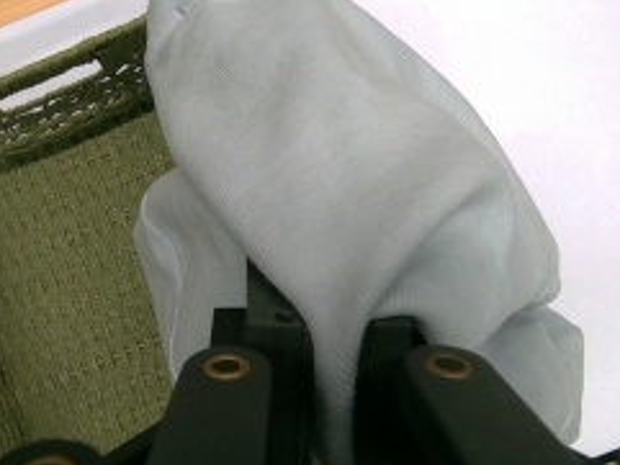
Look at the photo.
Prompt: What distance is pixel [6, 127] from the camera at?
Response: 15 inches

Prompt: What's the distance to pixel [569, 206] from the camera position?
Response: 18 inches

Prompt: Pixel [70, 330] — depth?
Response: 16 inches

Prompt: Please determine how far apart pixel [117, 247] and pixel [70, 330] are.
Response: 3 inches

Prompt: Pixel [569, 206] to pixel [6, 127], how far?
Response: 17 inches

